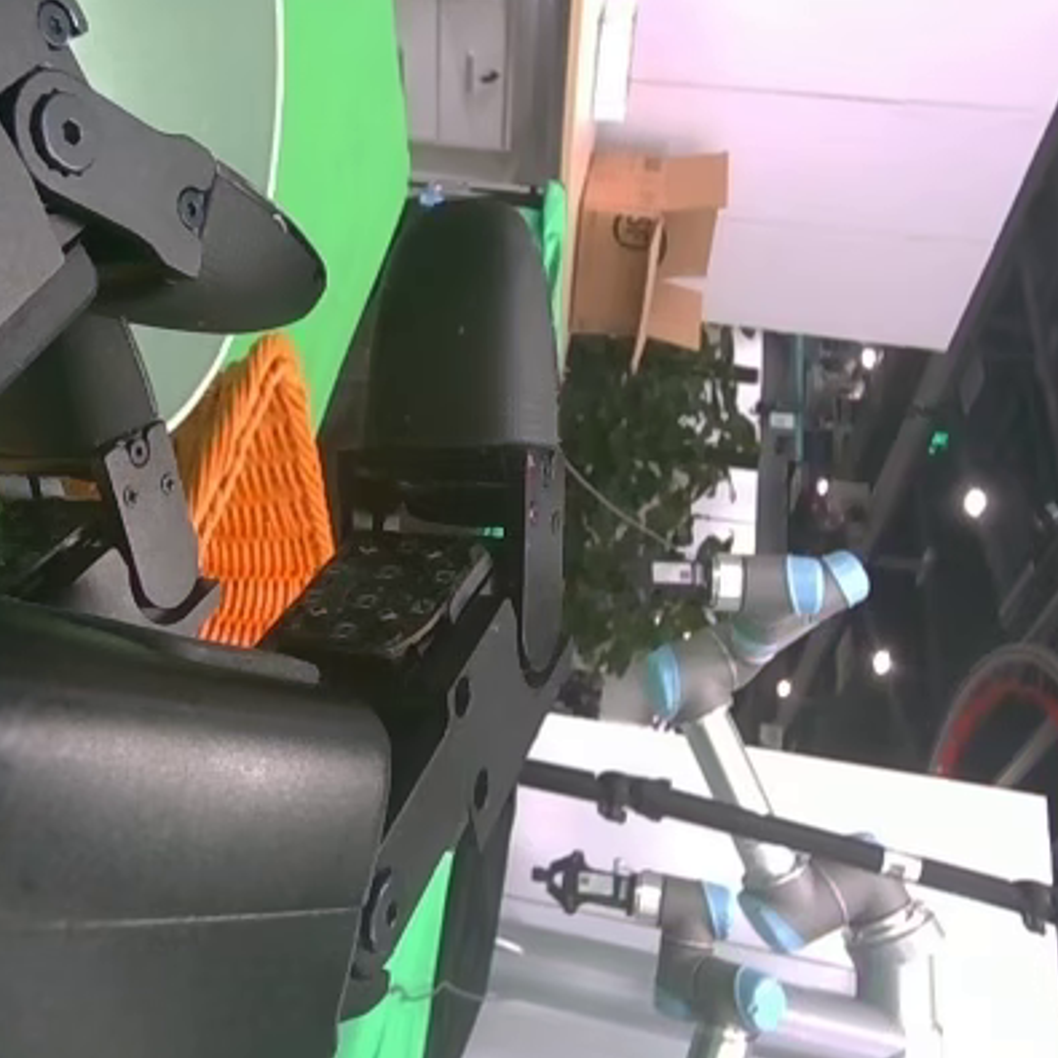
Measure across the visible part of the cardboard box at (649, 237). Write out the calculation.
Real size ≈ 50.2 cm
Edges: (643, 349), (655, 157)
Size in the image = √((655 − 643)² + (349 − 157)²) = 192 px
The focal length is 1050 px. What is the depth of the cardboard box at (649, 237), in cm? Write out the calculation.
Depth = focal length × real size / size in the image = 1050 × 50.2 / 192 = 274.5 cm
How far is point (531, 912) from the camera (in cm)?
171.5
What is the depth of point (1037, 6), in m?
2.25
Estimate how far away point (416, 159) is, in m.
2.57
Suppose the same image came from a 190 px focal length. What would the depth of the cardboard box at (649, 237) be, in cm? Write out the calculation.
Depth = focal length × real size / size in the image = 190 × 50.2 / 192 = 49.7 cm
